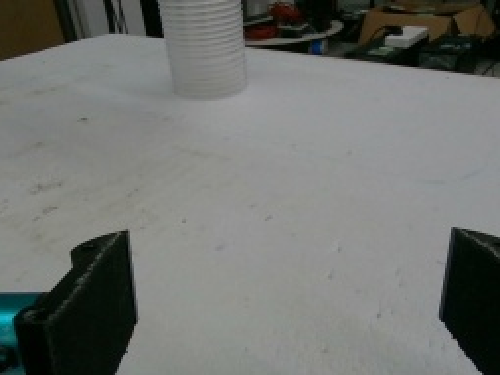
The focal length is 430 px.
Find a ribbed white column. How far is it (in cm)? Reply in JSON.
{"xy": [206, 50], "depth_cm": 35.4}
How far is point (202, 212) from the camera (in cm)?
23.4
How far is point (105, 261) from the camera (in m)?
0.09
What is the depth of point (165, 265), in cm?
20.0
